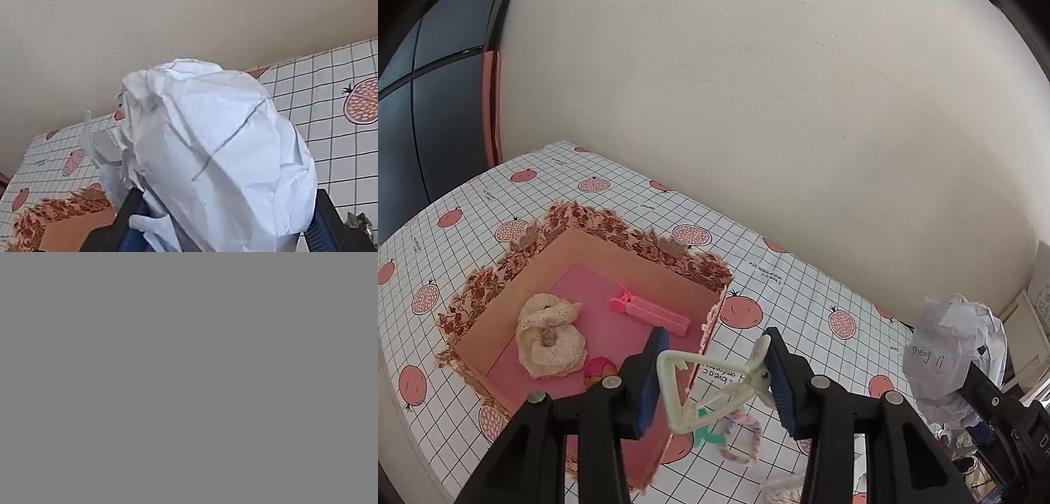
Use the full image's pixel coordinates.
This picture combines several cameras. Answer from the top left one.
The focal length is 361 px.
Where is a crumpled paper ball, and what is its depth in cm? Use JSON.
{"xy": [217, 170], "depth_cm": 9.7}
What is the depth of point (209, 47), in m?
0.632
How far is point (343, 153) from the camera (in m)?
0.374
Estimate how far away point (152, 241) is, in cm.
10.0
